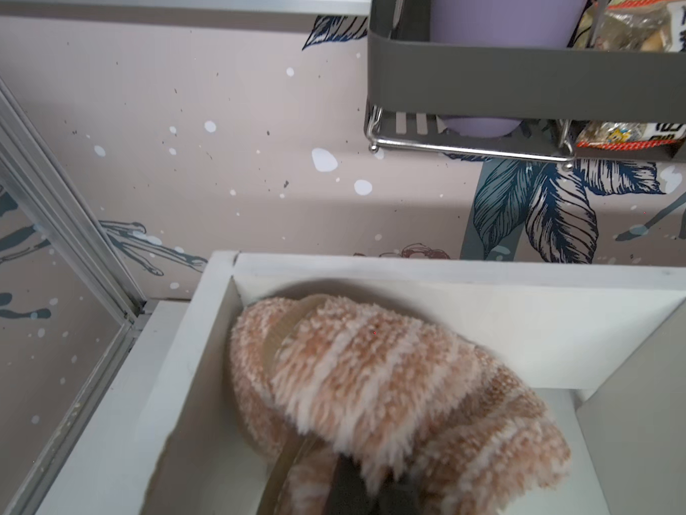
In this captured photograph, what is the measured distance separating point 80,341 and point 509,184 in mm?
650

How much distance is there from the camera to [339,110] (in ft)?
1.245

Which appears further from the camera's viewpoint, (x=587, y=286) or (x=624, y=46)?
(x=624, y=46)

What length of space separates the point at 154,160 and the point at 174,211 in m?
0.073

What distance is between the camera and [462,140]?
19.8cm

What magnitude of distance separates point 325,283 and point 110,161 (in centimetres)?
44.1

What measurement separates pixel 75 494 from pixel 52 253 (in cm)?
28.2

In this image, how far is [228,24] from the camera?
0.334 meters

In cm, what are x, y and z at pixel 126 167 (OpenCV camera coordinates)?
(-27.0, -10.7, 45.5)

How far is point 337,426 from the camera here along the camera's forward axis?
0.081 metres

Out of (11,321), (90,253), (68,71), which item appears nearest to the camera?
(68,71)

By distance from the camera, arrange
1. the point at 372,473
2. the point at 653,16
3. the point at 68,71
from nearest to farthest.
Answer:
the point at 372,473, the point at 653,16, the point at 68,71

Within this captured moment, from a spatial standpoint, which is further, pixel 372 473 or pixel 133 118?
pixel 133 118

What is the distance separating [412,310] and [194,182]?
15.95 inches

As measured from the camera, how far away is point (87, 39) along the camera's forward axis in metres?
0.356

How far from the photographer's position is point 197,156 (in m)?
0.436

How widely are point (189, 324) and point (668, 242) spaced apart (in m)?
0.623

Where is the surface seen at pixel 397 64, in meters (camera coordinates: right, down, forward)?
(0.029, -0.094, 0.174)

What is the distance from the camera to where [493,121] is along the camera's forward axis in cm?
19.4

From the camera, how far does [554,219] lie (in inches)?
17.48

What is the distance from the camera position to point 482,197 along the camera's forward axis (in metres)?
0.434

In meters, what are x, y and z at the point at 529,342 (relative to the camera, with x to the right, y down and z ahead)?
(0.087, 0.037, 0.150)
